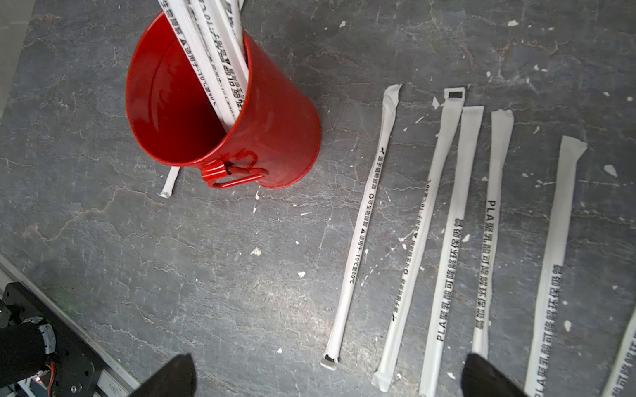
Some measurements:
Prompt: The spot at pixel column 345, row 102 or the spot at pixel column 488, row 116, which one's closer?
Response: spot at pixel column 488, row 116

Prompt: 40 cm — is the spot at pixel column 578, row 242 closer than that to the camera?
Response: Yes

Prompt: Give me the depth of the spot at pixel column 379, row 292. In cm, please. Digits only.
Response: 23.2

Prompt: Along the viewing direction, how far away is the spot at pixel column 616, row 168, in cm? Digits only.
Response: 18.1

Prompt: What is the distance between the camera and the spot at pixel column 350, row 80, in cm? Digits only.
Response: 25.5

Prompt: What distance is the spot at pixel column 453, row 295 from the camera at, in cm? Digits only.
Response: 21.1

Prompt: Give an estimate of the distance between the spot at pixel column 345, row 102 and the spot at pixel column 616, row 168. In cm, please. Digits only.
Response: 20.4

